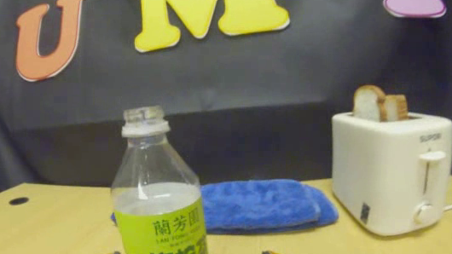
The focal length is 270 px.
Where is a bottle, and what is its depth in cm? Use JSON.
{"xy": [153, 188], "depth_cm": 16.2}
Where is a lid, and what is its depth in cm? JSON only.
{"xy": [146, 123], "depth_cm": 17.4}
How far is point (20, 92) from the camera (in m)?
0.79
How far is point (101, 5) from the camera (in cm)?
66.0
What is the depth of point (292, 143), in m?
0.54
